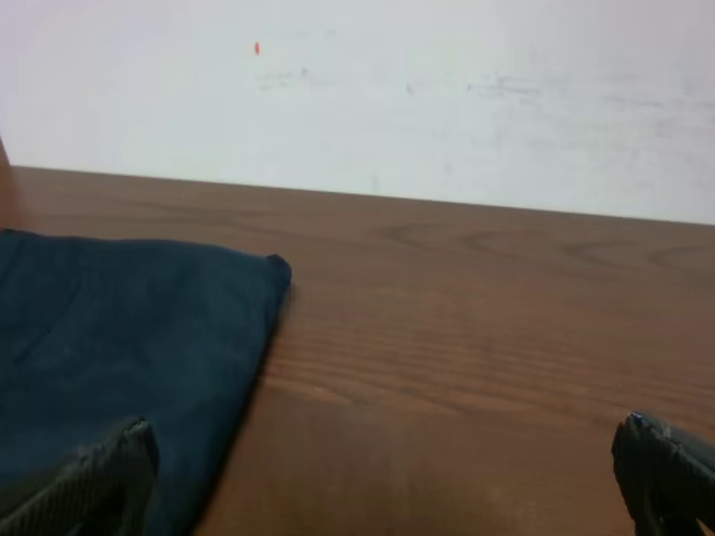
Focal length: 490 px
The distance from the camera to the spot at (x=249, y=425) comes out to 306 mm.
In this photo, of the spot at (x=178, y=276) and the spot at (x=405, y=224), the one closer to the camera is the spot at (x=178, y=276).
Comparing the spot at (x=432, y=478) with the spot at (x=158, y=88), the nearer to the camera is the spot at (x=432, y=478).
The camera depth at the spot at (x=91, y=198) is 592 mm.
In camera coordinates, the spot at (x=423, y=319) has a depth of 400 mm.
As the crow flies, the spot at (x=91, y=198) to the spot at (x=178, y=276) is 345 mm.
